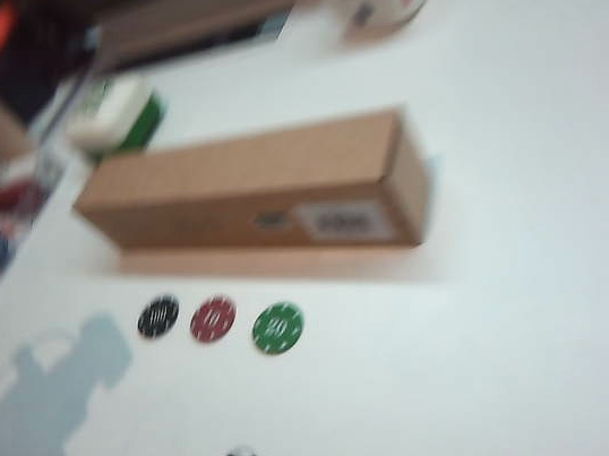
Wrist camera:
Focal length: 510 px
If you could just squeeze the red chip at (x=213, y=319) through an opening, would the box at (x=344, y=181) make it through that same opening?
No

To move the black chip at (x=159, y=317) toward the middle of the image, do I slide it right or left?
Right

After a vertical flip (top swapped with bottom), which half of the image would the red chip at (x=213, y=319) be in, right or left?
Left

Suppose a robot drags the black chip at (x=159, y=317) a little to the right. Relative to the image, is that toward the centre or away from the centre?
Toward the centre

